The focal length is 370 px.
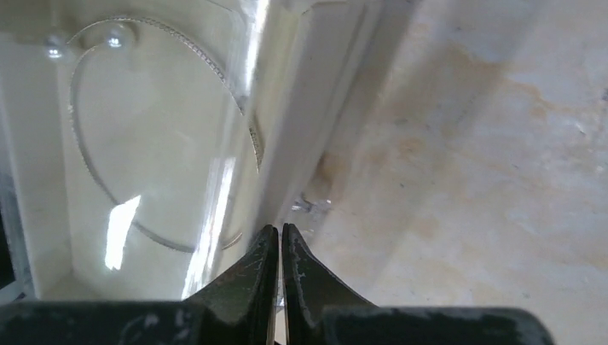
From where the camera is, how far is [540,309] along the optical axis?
0.670ft

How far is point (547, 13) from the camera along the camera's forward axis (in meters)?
0.152

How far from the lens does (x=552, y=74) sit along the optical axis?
16.0 cm

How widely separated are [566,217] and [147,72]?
8.00 inches

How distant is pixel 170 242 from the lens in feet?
0.625

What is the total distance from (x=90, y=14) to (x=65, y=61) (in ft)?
0.106

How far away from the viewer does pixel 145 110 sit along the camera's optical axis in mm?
159

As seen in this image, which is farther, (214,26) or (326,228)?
(326,228)

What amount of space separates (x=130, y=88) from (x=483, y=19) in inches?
6.11

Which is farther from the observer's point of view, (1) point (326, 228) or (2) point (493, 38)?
(1) point (326, 228)

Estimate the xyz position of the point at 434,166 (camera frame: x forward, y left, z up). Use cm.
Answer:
(19.6, -6.8, 0.3)

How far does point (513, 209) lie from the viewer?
18.8cm

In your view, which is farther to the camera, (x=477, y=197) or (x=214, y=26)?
(x=477, y=197)

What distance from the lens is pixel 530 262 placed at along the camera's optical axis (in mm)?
196

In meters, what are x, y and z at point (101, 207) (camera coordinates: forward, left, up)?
(0.202, 0.115, -0.019)

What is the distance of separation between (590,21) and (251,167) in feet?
0.475

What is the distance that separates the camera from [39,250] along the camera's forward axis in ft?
0.710
